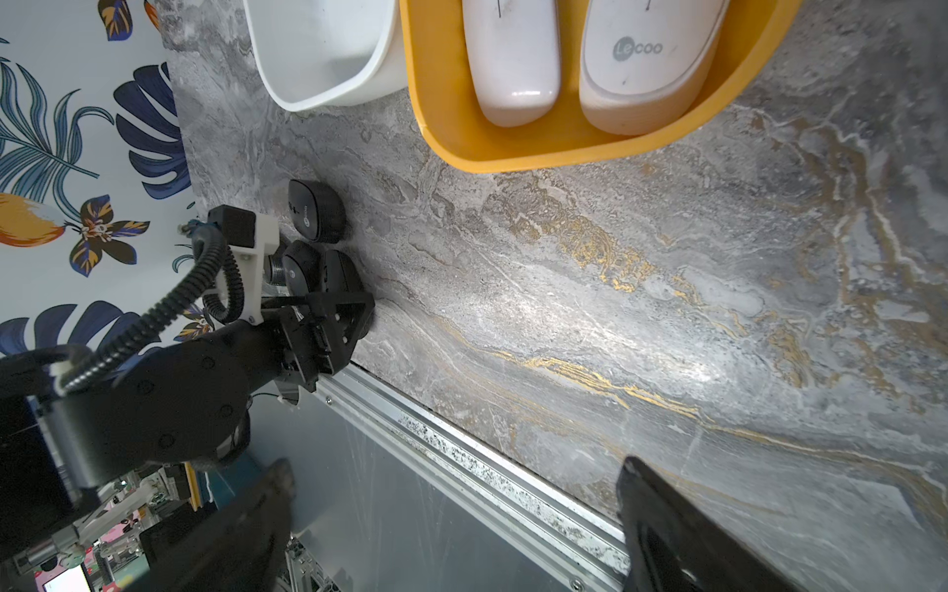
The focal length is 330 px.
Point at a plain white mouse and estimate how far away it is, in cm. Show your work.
Pixel: (511, 31)
Endpoints: (470, 64), (559, 58)
Size in pixels = sqrt((559 - 470)^2 + (64 - 58)^2) = 89 px
Physical size: about 5.2 cm
Distance = focal length * physical size / size in pixels = 330 * 5.2 / 89 = 19.3 cm
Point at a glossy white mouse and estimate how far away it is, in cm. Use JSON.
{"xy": [650, 42], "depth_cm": 14.5}
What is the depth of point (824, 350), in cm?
16.5
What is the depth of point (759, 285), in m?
0.173
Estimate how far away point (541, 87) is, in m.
0.184
